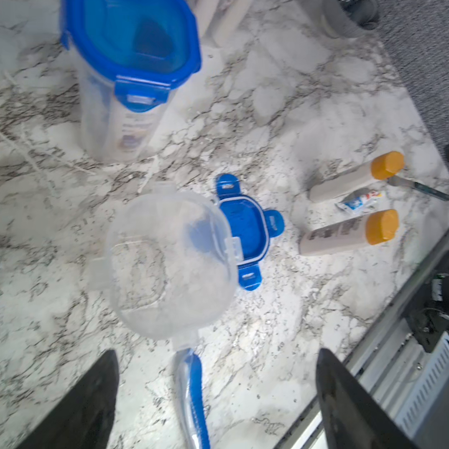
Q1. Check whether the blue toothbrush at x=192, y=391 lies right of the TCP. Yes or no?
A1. no

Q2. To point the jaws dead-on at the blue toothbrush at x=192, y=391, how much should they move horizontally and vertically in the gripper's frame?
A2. left: 1.8 cm, then down: 17.8 cm

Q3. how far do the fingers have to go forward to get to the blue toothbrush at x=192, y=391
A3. 9.8 cm

